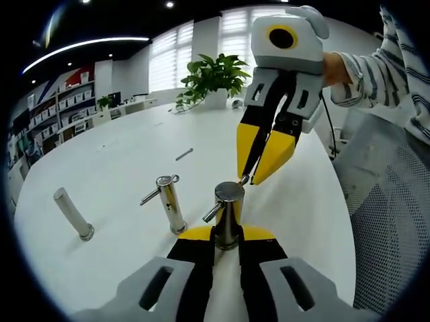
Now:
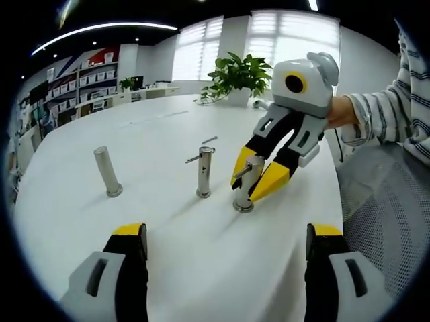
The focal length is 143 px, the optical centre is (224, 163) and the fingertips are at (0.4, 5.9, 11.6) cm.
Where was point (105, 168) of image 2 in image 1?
[69, 211]
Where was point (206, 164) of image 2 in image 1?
[169, 200]
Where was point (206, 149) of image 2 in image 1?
[165, 182]
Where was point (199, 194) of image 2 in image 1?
[174, 231]
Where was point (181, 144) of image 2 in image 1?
[156, 162]
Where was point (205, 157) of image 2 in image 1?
[165, 192]
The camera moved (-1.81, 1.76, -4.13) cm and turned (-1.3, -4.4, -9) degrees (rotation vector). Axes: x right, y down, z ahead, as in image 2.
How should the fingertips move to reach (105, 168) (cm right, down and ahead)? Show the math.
Same point in image 1: (69, 211)
Lens distortion: too large to triangulate
Depth ~ 12.6 cm
Right of the camera ~ -14.1 cm
Down from the camera ~ 0.5 cm
From the fingertips = (right, down, depth) - fingertips = (-14.1, 0.5, 12.6) - (0.4, 5.9, 11.6) = (-14.5, -5.4, 1.0) cm
Is that point where the fingertips would close? no
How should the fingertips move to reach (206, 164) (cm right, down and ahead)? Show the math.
Same point in image 1: (169, 200)
Lens distortion: too large to triangulate
Depth ~ 14.9 cm
Right of the camera = (x - centre x) * depth / focal length = (206 - 224) * 14.9 / 143 = -1.9 cm
Down from the camera = (y - centre y) * depth / focal length = (164 - 163) * 14.9 / 143 = 0.1 cm
From the fingertips = (right, down, depth) - fingertips = (-1.9, 0.1, 14.9) - (0.4, 5.9, 11.6) = (-2.3, -5.8, 3.3) cm
Is that point where the fingertips would close? no
